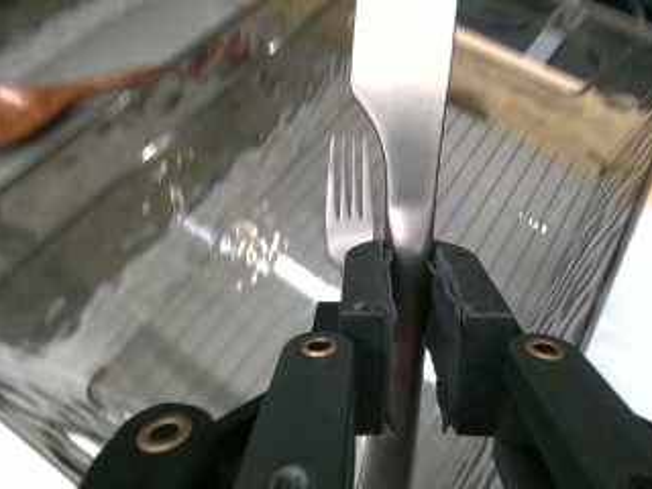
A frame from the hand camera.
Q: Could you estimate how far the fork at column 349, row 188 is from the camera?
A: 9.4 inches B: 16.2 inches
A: A
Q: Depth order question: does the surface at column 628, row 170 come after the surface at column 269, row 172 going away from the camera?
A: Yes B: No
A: B
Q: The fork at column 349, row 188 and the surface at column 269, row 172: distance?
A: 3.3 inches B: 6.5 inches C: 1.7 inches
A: C
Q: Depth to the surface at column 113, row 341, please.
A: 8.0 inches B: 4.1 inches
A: A
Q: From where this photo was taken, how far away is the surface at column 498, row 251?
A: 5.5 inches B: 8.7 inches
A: B
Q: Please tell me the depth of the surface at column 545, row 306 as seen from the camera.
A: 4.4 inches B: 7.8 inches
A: B
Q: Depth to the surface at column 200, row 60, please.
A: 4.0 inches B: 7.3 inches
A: B
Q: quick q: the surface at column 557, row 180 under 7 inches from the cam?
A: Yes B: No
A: B
